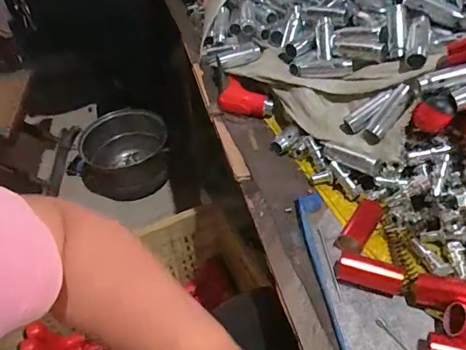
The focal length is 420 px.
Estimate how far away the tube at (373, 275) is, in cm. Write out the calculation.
Edges: (335, 264), (402, 284)
Physical size ≈ 7.3 cm
Size in the image = √((402 - 335)² + (284 - 264)²) = 70 px
Distance from the camera = focal length × physical size / size in the image = 420 × 7.3 / 70 = 43.8 cm
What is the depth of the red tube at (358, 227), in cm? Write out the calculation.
Edges: (375, 201), (343, 252)
Physical size ≈ 6.9 cm
Size in the image = √((375 - 343)² + (252 - 201)²) = 60 px
Distance from the camera = focal length × physical size / size in the image = 420 × 6.9 / 60 = 48.3 cm
